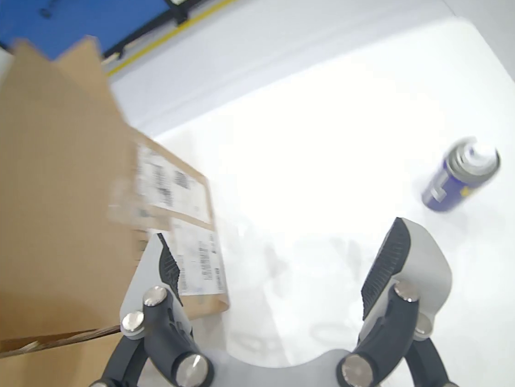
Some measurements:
> Grasp planning: width of the spray can, in meters? A rough figure will do.
0.04 m.
